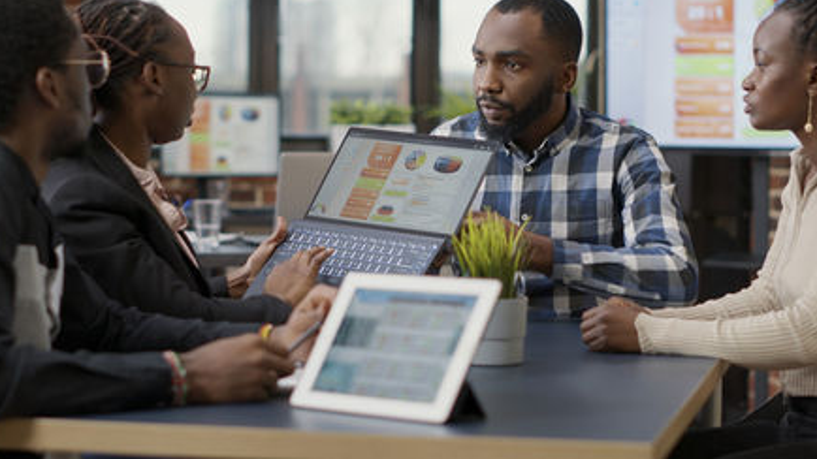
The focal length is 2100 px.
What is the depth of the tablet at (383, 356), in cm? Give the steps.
Edges: (290, 403), (499, 282)
Actual size ≈ 34.2 cm
Size in the image = √((499 - 290)² + (403 - 282)²) = 241 px
Distance from the camera = focal length × actual size / size in the image = 2100 × 34.2 / 241 = 298.0 cm
